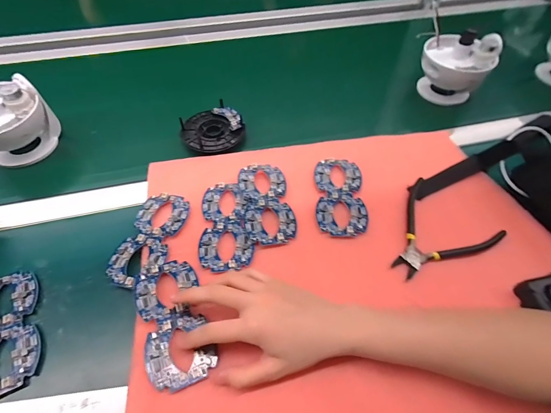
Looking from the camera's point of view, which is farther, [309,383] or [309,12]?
[309,12]

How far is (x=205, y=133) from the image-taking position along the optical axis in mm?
487

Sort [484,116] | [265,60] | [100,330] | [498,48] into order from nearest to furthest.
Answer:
[100,330]
[498,48]
[484,116]
[265,60]

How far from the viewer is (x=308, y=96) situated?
1.224 meters

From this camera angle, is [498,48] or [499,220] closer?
[499,220]

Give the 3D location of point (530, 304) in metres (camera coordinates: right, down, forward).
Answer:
(0.273, 0.105, 0.316)

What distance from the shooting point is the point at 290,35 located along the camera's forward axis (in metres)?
1.099

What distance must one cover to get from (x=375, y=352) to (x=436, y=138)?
0.350 metres

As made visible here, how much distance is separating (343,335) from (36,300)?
337 millimetres

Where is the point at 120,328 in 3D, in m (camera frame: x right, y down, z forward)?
(-0.170, 0.134, 0.324)

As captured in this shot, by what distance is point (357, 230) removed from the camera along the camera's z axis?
0.370 m

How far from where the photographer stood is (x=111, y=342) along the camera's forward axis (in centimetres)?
31.5

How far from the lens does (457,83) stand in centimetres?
53.2

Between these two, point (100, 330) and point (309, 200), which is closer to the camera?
point (100, 330)

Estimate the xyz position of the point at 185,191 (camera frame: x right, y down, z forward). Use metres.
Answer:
(-0.123, -0.021, 0.404)

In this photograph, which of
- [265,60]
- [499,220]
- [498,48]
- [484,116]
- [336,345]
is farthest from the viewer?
[265,60]

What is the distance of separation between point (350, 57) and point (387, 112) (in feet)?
0.788

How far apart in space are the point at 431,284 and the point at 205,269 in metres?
0.257

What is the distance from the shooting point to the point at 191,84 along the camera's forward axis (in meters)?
1.132

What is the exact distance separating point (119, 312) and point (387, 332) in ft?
0.942

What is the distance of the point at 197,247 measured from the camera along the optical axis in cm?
35.8

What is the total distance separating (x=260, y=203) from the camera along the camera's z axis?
1.270 ft

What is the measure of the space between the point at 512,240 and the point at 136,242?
0.468 metres
